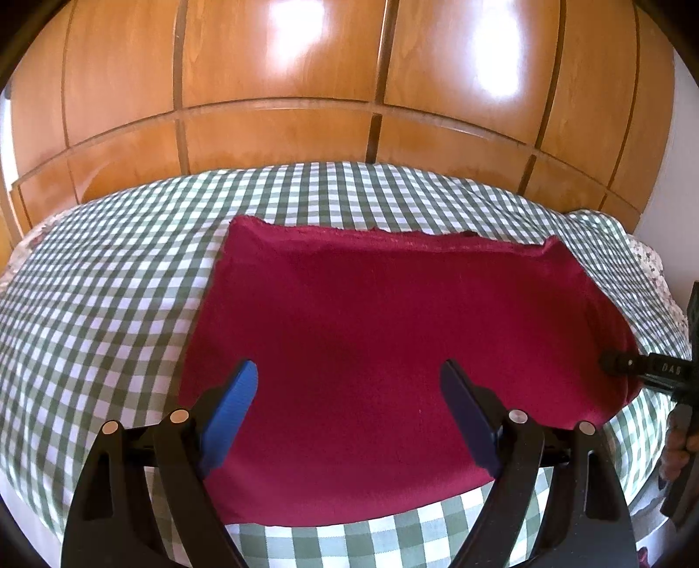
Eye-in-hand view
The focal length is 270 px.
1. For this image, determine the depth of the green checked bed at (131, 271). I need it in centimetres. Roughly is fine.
The distance between the lens and the green checked bed at (131, 271) is 23 centimetres.
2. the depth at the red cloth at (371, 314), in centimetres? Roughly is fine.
Seen from the camera, the red cloth at (371, 314) lies at a depth of 20 centimetres.
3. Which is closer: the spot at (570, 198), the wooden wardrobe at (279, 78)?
Weighing the spot at (570, 198) against the wooden wardrobe at (279, 78) for camera distance, the nearer is the wooden wardrobe at (279, 78).
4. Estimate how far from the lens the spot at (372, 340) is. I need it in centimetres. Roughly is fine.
The spot at (372, 340) sits 19 centimetres from the camera.
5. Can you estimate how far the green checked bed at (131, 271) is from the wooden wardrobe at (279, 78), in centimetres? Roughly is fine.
The real-world distance between the wooden wardrobe at (279, 78) and the green checked bed at (131, 271) is approximately 40 centimetres.
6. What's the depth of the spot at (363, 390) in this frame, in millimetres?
The spot at (363, 390) lies at roughly 158 millimetres from the camera.
